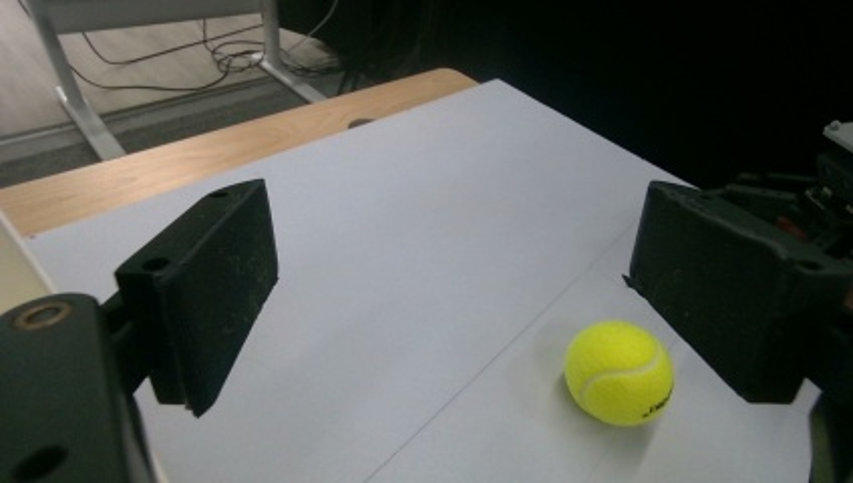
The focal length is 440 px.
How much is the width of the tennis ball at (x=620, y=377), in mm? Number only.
64
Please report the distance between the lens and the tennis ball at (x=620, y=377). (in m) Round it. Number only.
0.26
